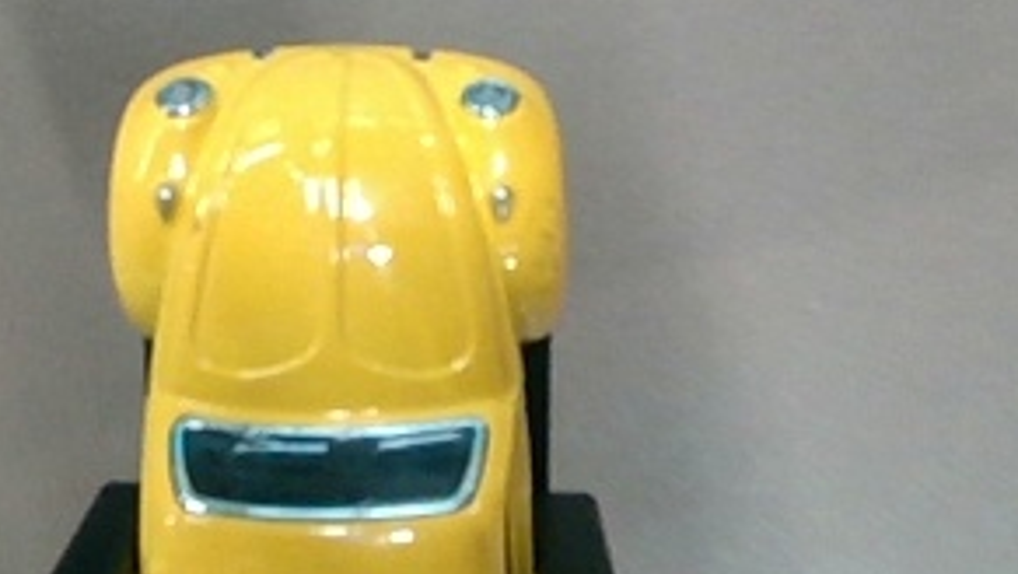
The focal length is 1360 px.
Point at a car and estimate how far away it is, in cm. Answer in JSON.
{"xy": [337, 218], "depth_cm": 13.1}
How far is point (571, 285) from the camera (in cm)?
24.9
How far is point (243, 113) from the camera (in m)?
0.138
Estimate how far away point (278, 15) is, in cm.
24.1
